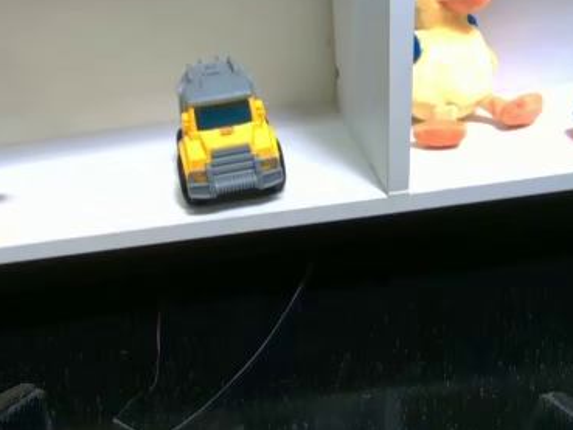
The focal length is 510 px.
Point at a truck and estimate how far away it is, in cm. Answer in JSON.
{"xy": [232, 162], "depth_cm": 28.4}
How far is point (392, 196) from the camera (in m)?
0.299
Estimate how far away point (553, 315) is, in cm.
34.0
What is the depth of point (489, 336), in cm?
33.1
